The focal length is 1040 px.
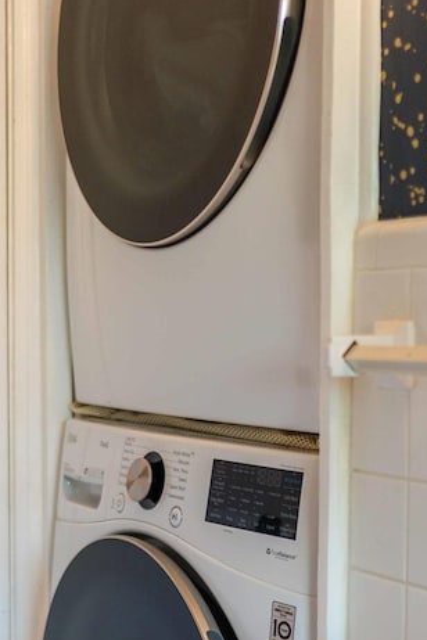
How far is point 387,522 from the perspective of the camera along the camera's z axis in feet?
3.46

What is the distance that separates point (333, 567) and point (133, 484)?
401 mm

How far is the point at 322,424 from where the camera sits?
1.11m

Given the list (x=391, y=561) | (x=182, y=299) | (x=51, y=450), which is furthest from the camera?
(x=51, y=450)

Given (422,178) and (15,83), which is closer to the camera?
(422,178)

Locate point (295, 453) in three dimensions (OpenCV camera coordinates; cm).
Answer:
(9, 15, 118)

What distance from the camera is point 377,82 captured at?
1.10 m

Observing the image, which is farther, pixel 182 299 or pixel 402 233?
pixel 182 299

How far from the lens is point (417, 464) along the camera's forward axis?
3.35 feet

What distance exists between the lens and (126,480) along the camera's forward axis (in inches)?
57.6

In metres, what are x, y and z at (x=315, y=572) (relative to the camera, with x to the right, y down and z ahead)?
(0.11, 0.28, 1.13)

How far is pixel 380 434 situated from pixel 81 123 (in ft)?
2.43

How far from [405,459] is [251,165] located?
413 millimetres

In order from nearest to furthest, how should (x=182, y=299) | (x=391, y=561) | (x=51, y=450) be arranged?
1. (x=391, y=561)
2. (x=182, y=299)
3. (x=51, y=450)

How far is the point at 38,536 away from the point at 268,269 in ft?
2.32

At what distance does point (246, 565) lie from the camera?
1219 mm

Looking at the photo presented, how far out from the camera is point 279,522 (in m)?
1.18

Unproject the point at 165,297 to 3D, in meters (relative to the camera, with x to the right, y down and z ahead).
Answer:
(-0.07, -0.03, 1.44)

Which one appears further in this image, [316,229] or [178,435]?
[178,435]

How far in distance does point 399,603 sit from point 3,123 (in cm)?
105

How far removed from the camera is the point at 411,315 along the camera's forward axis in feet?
3.40

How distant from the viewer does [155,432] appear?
1448 millimetres

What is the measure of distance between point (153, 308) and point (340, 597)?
0.53 meters
